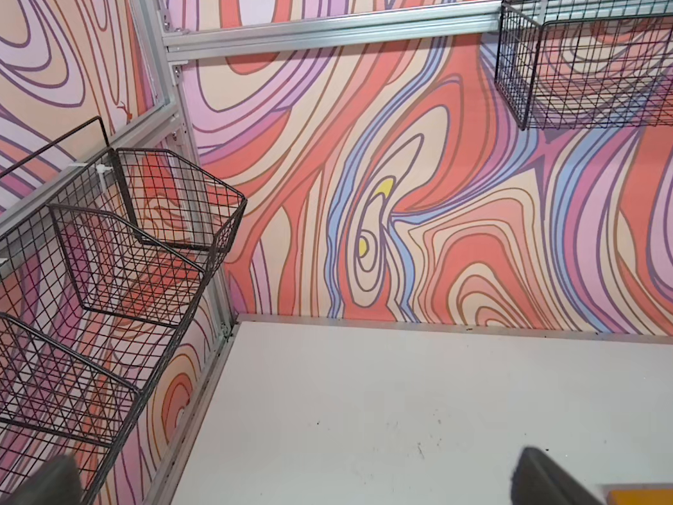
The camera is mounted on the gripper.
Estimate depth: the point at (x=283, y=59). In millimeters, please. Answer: 582
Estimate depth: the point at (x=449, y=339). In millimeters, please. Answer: 746
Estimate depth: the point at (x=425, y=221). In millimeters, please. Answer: 700
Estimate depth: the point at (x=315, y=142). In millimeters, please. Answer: 643
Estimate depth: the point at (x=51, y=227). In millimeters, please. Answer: 363
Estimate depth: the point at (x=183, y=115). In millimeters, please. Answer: 611
